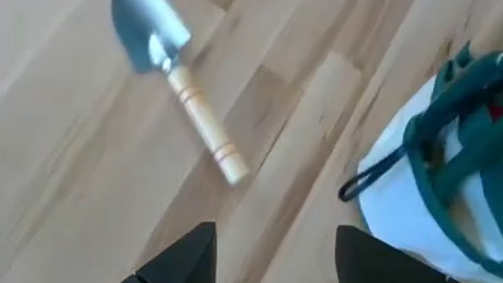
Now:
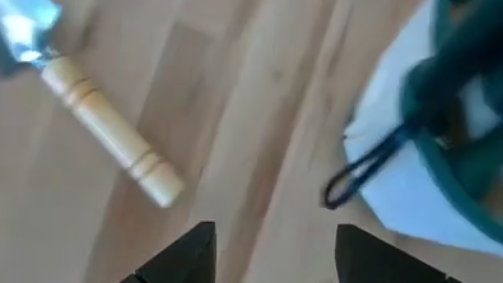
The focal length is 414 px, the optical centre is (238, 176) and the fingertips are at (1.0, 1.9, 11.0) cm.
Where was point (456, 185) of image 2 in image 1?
[433, 195]
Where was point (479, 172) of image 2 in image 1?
[446, 186]
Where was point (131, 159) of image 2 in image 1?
[216, 144]
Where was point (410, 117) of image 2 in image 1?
[408, 140]
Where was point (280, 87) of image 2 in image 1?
[323, 126]
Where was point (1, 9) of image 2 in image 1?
[152, 27]
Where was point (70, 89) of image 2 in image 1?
[184, 89]
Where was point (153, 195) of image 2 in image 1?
[226, 174]
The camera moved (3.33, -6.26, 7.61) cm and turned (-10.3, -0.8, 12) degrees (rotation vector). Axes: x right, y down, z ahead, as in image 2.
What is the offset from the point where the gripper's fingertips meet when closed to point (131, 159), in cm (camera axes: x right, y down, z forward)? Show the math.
In image 1: (216, 144)
Lens distortion: small
With the camera's turn undone = (216, 144) rotated by (10.3, 0.8, -12) degrees = (207, 73)
Shift in y = 73 - 159 = -86 px
Pixels from centre = 73 - 176 = -103 px
Depth = (focal length × move down - pixels from centre × move ahead) / shift = (414 × (-6.26) - (-103) × 7.61) / (-86) = (-2591.64 - (-783.83)) / (-86) = -1807.81 / (-86) = 21.0 cm
Right of the camera = (x - centre x) × depth / focal length = (131 - 238) × 21.0 / 414 = -5.4 cm
Down from the camera = (y - centre y) × depth / focal length = (159 - 176) × 21.0 / 414 = -0.9 cm
Offset = (right, down, depth) - fingertips = (-5.4, -0.9, 21.0) - (1.0, 1.9, 11.0) = (-6.4, -2.8, 10.0) cm
Between the fingers? no
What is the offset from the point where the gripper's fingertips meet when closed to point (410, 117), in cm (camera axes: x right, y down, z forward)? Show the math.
In image 1: (408, 140)
Lens distortion: small
With the camera's turn undone = (408, 140) rotated by (10.3, 0.8, -12) degrees = (402, 26)
Shift in y = 26 - 117 = -91 px
Pixels from centre = 26 - 176 = -150 px
Depth = (focal length × move down - pixels from centre × move ahead) / shift = (414 × (-6.26) - (-150) × 7.61) / (-91) = (-2591.64 - (-1141.5)) / (-91) = -1450.14 / (-91) = 15.9 cm
Right of the camera = (x - centre x) × depth / focal length = (410 - 238) × 15.9 / 414 = 6.6 cm
Down from the camera = (y - centre y) × depth / focal length = (117 - 176) × 15.9 / 414 = -2.3 cm
Offset = (right, down, depth) - fingertips = (6.6, -2.3, 15.9) - (1.0, 1.9, 11.0) = (5.6, -4.2, 4.9) cm
Between the fingers? no
